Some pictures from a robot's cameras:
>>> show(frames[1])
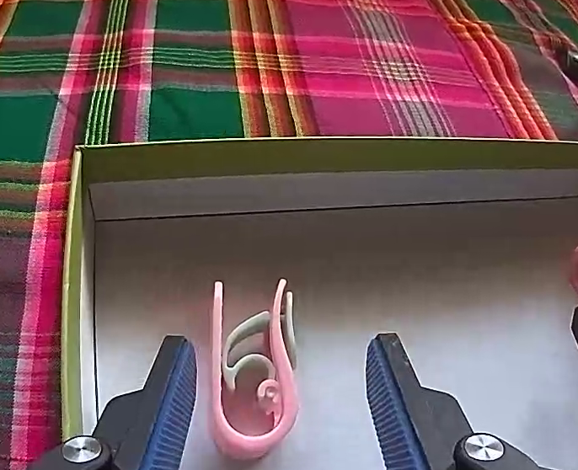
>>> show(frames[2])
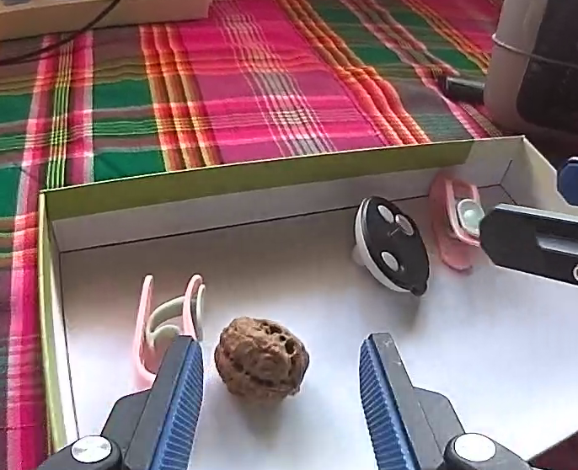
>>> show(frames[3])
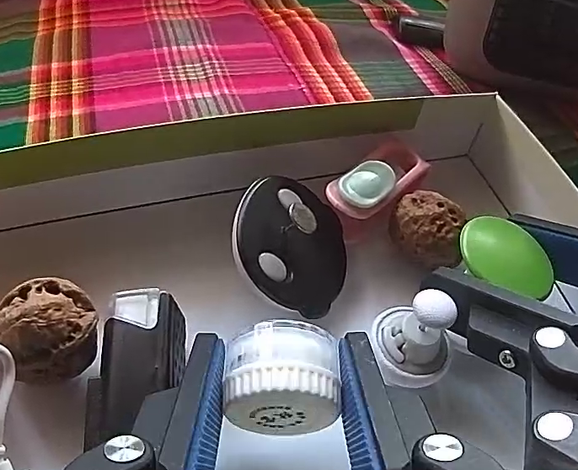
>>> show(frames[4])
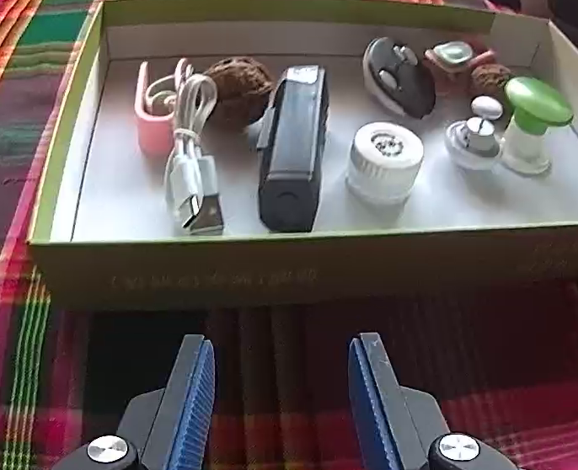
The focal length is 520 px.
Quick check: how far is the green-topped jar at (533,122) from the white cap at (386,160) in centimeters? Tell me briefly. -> approx 7.6cm
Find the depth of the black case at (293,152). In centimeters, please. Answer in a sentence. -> The camera is 17.1cm from the black case at (293,152).
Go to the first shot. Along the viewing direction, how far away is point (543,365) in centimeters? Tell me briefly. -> 16.3cm from the camera.
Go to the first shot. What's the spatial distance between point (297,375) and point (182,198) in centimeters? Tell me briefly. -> Just about 6.6cm.
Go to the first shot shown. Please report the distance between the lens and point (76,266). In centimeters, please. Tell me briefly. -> Looks like 12.4cm.
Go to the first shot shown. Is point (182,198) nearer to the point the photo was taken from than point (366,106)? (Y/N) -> Y
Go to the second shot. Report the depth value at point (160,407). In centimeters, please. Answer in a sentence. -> Point (160,407) sits about 9.0cm away.
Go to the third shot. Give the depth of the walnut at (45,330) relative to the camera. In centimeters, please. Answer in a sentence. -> That's 11.9cm.
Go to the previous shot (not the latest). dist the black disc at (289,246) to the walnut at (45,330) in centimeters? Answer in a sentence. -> That's roughly 7.3cm.
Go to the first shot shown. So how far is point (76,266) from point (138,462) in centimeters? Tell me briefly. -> About 6.4cm apart.
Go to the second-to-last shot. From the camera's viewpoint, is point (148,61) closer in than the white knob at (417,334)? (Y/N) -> N
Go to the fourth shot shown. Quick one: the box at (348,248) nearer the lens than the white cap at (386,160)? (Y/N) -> Y
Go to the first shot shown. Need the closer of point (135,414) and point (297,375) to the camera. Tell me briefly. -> Point (135,414), by the look of it.
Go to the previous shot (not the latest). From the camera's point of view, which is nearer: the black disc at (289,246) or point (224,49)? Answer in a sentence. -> The black disc at (289,246) sits closer.
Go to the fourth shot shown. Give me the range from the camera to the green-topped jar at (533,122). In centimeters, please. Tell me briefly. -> Somewhere near 20.4cm.
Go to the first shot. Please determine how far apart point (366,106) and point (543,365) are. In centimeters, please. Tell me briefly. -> roughly 12.9cm
